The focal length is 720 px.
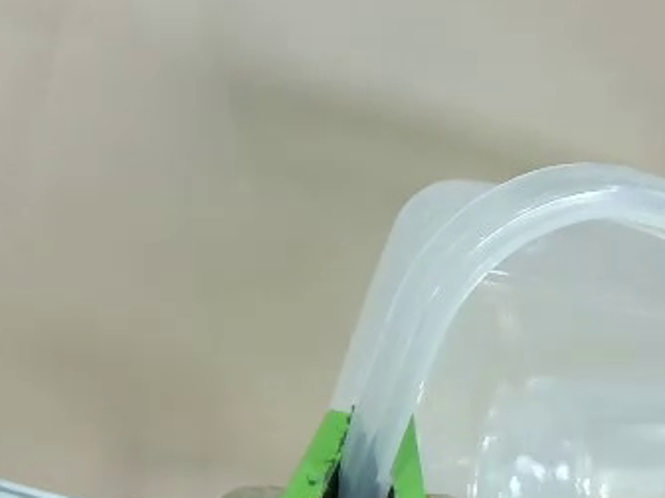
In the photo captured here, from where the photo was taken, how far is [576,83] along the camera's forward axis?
39.1 cm

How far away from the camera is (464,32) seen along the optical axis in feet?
1.232

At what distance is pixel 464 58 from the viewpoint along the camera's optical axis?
1.244ft

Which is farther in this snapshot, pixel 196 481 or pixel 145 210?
pixel 196 481

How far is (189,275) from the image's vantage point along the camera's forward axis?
15.34 inches

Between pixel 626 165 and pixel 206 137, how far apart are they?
0.245 metres

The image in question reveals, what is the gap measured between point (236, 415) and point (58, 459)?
116 millimetres

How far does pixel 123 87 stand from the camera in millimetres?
359

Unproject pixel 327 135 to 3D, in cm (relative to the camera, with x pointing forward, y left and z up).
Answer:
(38.0, 0.3, 6.1)

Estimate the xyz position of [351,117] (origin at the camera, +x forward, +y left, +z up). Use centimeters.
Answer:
(37.9, -1.0, 7.0)

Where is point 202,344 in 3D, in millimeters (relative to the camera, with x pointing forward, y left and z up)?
(401, 74, -54)

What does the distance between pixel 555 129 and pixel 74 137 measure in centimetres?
26.7

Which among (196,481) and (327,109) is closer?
(327,109)

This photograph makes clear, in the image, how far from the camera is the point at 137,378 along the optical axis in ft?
1.313

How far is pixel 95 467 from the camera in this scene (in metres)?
0.411

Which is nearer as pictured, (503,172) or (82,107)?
(82,107)

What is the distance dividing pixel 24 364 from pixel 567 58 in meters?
0.360

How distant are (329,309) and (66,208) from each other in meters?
0.157

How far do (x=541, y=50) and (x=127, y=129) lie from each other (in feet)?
0.758

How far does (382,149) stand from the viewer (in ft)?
1.267

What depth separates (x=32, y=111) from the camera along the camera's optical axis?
0.356 meters
